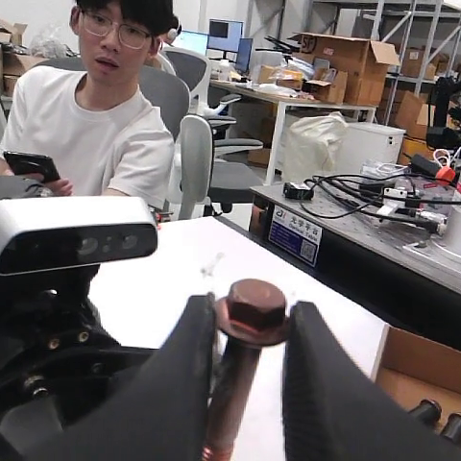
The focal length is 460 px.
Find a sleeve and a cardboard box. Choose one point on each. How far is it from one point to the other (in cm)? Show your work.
Sleeve: at (142, 170), depth ≈ 97.2 cm
Cardboard box: at (366, 60), depth ≈ 337.2 cm
Gap across the image ≈ 145.2 cm
Depth gap = 337.2 − 97.2 = 240.0 cm
Total distance = √(gap across the image² + depth gap²) = √(145.2² + 240.0²) = 280.5 cm
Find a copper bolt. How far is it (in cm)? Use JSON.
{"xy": [251, 314], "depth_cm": 11.2}
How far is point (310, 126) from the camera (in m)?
3.21
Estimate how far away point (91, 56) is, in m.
0.93
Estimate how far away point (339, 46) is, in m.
3.45
